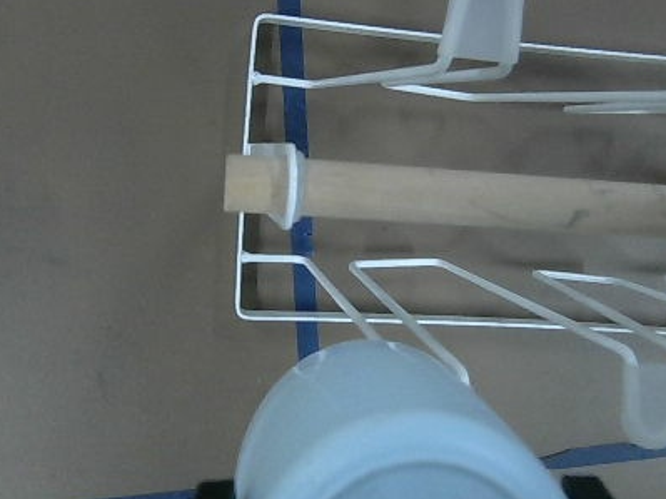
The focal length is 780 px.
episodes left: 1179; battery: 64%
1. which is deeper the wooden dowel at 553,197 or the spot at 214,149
Of the wooden dowel at 553,197 and the spot at 214,149, the more distant from the viewpoint is the spot at 214,149.
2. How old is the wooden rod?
Can't tell from a photo.
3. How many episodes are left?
1179 episodes
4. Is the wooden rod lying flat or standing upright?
Lying flat.
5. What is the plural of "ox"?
Oxen
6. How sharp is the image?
It is a bit soft and grainy, with muted colours.
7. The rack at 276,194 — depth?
The rack at 276,194 appears at a camera distance of 174 mm.
